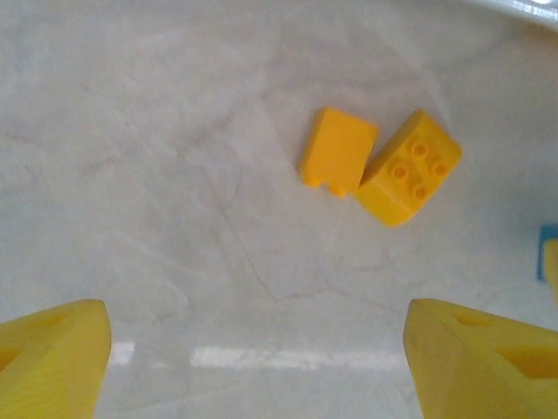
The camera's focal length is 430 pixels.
[request] To fix the centring error on the yellow lego at 417,160, should the camera be rotated right or left?
[1] right
[2] left
[reply] 1
[request] Should the camera pan right to bring the yellow lego at 417,160 to the centre of the shot?
[1] no
[2] yes
[reply] 2
